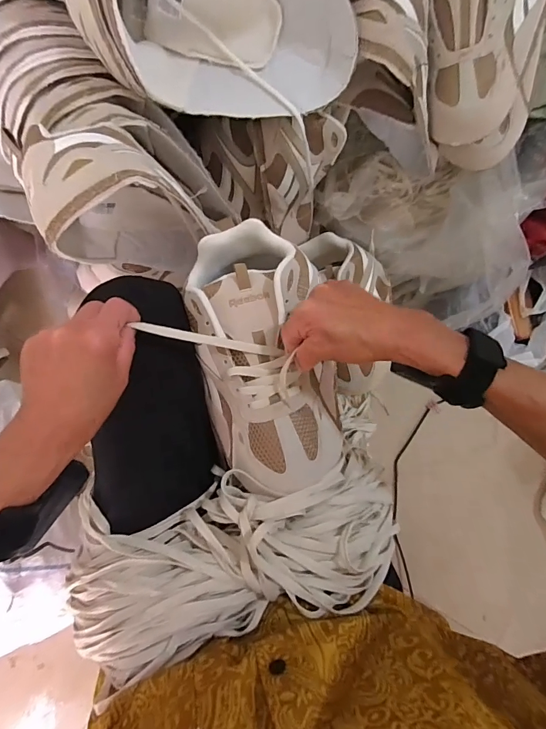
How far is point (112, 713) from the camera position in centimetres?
30.0

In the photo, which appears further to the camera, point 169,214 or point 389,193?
point 389,193

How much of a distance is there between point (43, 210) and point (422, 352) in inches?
13.74

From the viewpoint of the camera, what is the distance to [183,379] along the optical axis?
0.380m

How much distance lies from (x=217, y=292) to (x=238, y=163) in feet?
0.828

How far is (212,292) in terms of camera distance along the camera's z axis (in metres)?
0.349

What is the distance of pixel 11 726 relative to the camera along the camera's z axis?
67.3cm

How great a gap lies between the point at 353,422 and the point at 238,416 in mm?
322

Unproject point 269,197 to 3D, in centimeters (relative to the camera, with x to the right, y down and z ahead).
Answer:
(-0.5, -22.6, 51.9)

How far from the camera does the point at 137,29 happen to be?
40.7cm

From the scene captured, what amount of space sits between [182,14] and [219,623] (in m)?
0.589

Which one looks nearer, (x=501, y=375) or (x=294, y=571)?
(x=501, y=375)

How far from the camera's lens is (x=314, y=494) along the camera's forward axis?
13.86 inches

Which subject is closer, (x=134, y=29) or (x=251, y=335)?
(x=251, y=335)

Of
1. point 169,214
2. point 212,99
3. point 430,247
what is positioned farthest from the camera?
point 430,247

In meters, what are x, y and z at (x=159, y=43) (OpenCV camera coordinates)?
(-0.121, -0.343, 0.406)

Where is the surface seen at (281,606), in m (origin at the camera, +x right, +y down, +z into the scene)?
(0.007, 0.216, 0.353)

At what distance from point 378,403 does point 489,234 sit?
1.153ft

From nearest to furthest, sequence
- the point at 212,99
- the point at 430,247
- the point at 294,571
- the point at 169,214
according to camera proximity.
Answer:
1. the point at 294,571
2. the point at 212,99
3. the point at 169,214
4. the point at 430,247

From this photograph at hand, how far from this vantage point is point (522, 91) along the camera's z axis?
49.7cm

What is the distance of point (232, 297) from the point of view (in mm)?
350

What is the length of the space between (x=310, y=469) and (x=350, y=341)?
0.127 metres

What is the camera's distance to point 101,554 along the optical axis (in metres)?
0.339
